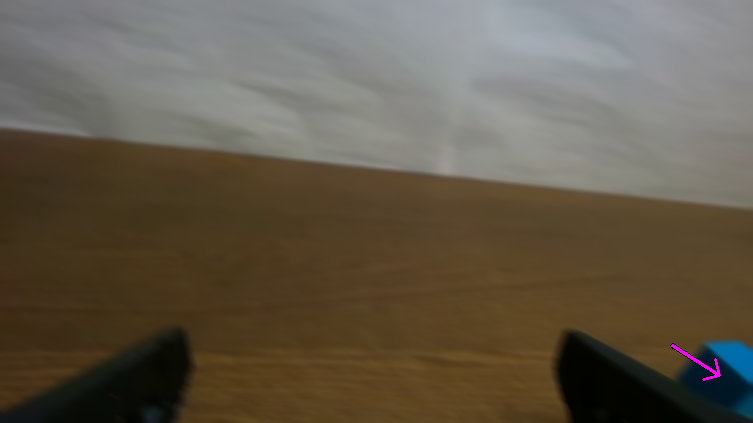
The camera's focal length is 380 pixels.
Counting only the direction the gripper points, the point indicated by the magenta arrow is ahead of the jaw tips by 8 centimeters.
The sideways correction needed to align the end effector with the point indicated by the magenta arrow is 19 centimeters right.
